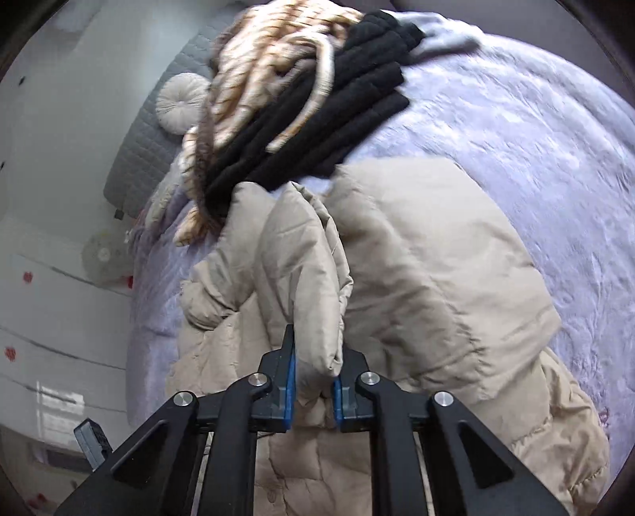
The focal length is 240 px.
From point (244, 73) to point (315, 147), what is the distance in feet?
0.639

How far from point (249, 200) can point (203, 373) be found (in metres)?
0.226

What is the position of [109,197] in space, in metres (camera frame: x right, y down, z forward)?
(-1.546, -0.567, 1.339)

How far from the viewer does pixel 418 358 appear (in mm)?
106

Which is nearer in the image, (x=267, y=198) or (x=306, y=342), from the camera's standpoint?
(x=306, y=342)

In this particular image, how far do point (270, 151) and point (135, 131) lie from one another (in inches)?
58.98

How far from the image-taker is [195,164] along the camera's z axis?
346mm

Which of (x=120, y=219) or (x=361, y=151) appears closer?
(x=361, y=151)

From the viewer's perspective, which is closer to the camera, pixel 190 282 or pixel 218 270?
pixel 218 270

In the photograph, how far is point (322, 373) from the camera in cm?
8.3

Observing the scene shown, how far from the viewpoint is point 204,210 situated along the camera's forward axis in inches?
15.97

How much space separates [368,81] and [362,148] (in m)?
0.099

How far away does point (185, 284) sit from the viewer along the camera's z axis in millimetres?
365

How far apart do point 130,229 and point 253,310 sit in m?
1.795

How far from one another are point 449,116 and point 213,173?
36.2 cm

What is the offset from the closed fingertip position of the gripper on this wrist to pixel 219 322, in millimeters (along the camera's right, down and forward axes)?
(-126, 33, 182)

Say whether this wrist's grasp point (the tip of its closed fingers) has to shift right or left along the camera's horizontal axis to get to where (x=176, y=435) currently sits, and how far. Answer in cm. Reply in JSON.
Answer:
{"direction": "left", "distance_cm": 3.9}

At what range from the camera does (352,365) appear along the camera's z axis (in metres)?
0.088

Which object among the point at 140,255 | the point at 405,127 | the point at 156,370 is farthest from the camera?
the point at 140,255

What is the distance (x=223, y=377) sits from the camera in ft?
0.822

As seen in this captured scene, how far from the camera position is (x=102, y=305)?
62.66 inches

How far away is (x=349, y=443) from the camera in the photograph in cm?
14.5

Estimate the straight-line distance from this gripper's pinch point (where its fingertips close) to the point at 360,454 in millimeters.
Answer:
99

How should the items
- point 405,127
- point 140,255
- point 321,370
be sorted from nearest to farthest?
1. point 321,370
2. point 405,127
3. point 140,255

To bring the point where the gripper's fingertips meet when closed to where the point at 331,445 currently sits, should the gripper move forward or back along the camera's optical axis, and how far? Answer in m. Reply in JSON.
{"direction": "forward", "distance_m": 0.026}

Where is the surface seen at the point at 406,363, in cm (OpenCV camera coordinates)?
(4.8, 4.6, 11.1)

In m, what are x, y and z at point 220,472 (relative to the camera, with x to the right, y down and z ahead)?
(-0.021, 0.047, 0.040)
